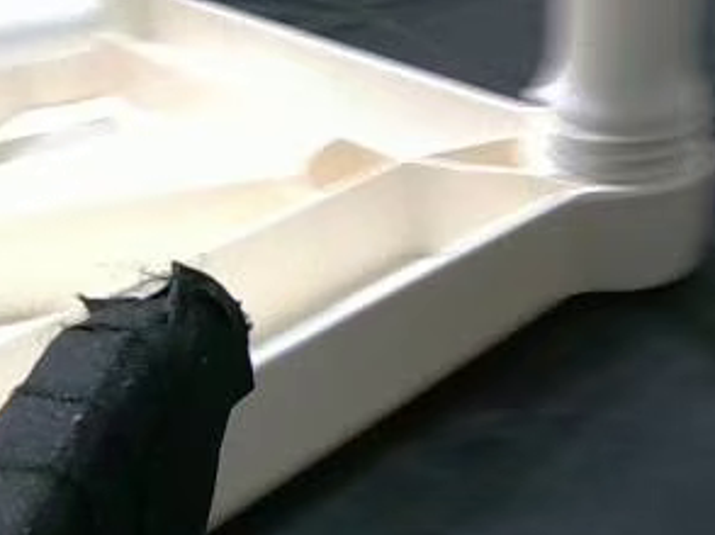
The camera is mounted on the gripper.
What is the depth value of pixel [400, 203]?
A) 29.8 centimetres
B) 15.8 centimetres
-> A
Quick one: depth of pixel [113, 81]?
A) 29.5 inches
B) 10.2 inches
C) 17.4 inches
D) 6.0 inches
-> C
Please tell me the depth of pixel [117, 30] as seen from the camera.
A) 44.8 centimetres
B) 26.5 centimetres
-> A
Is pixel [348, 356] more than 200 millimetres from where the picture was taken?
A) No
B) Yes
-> B
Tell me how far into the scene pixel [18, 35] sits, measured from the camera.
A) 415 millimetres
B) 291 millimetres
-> A
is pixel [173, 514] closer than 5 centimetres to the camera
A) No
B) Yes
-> A
